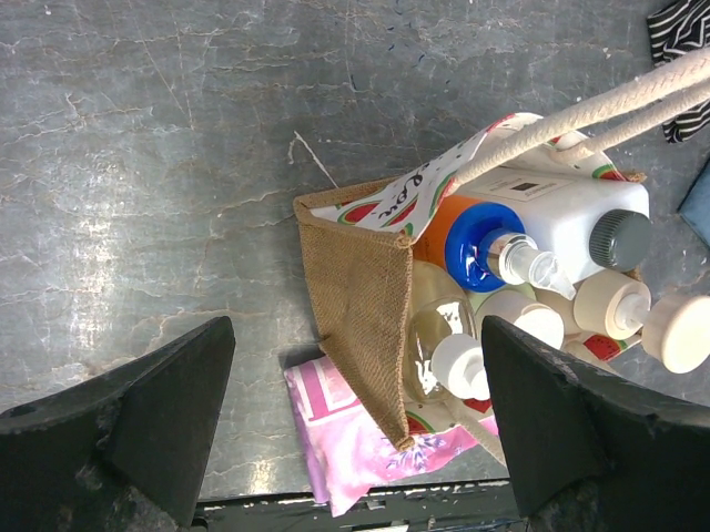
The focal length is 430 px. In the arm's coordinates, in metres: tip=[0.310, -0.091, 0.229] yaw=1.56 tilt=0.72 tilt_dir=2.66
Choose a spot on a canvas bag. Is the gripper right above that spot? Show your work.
Canvas bag: pixel (356, 263)
Where the gripper would land: (257, 228)
Gap right in the picture ~ 0.046 m
Gap up in the picture ~ -0.011 m
Picture right, in the arm's axes = (cos(yaw), sin(yaw)) = (cos(1.56), sin(1.56)) = (0.011, 1.000)
Picture up, in the arm's axes = (-sin(yaw), cos(yaw)) = (-1.000, 0.011)
Move = gap right * picture right + gap up * picture up = 0.046 * (0.011, 1.000) + (-0.011) * (-1.000, 0.011) = (0.012, 0.046) m
Goal = tip + move = (0.310, -0.091) + (0.012, 0.046) = (0.322, -0.045) m
Length of the move = sqrt(0.012**2 + 0.046**2) = 0.048 m
Lined up (within 0.02 m)? 0.048 >= 0.02, so no
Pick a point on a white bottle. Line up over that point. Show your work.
White bottle: pixel (592, 222)
Where the gripper would land: (257, 228)
Gap right in the picture ~ 0.168 m
Gap up in the picture ~ 0.017 m
Picture right, in the arm's axes = (cos(yaw), sin(yaw)) = (cos(1.56), sin(1.56)) = (0.011, 1.000)
Picture up, in the arm's axes = (-sin(yaw), cos(yaw)) = (-1.000, 0.011)
Move = gap right * picture right + gap up * picture up = 0.168 * (0.011, 1.000) + 0.017 * (-1.000, 0.011) = (-0.015, 0.168) m
Goal = tip + move = (0.310, -0.091) + (-0.015, 0.168) = (0.295, 0.077) m
Length of the move = sqrt((-0.015)**2 + 0.168**2) = 0.169 m
Lined up before the move (within 0.02 m)? 0.169 >= 0.02, so no
